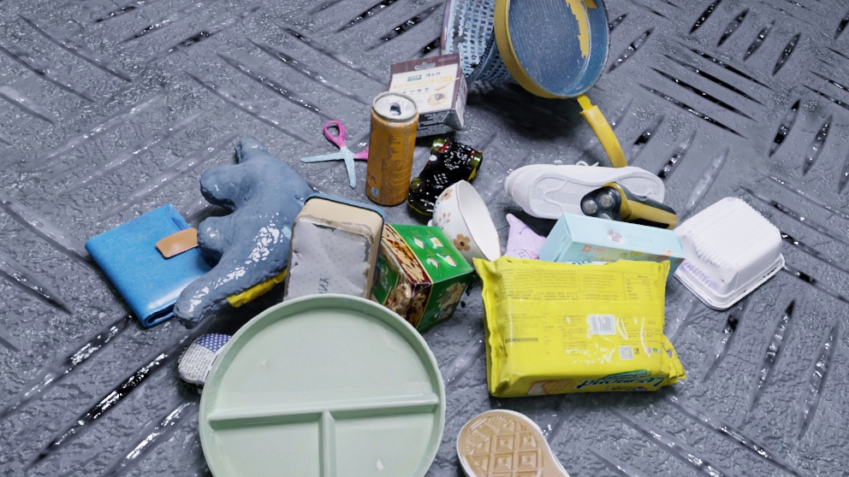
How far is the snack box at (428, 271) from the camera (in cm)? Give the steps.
Edges: (422, 225), (422, 332)
Physical span ~ 12.3 cm
Apparent span = 332 - 225 = 107 px
Focal length ~ 790 px
Depth = focal length * physical span / apparent span = 790 * 12.3 / 107 = 90.8 cm
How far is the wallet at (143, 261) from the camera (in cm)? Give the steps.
Edges: (107, 230), (172, 316)
Physical span ~ 12.0 cm
Apparent span = sqrt((172 - 107)**2 + (316 - 230)**2) = 108 px
Depth = focal length * physical span / apparent span = 790 * 12.0 / 108 = 87.8 cm
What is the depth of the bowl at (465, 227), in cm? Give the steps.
Edges: (439, 195), (501, 255)
Physical span ~ 10.7 cm
Apparent span = sqrt((501 - 439)**2 + (255 - 195)**2) = 86 px
Depth = focal length * physical span / apparent span = 790 * 10.7 / 86 = 98.3 cm
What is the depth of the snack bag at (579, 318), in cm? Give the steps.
Edges: (486, 369), (684, 370)
Physical span ~ 22.6 cm
Apparent span = sqrt((684 - 486)**2 + (370 - 369)**2) = 198 px
Depth = focal length * physical span / apparent span = 790 * 22.6 / 198 = 90.2 cm
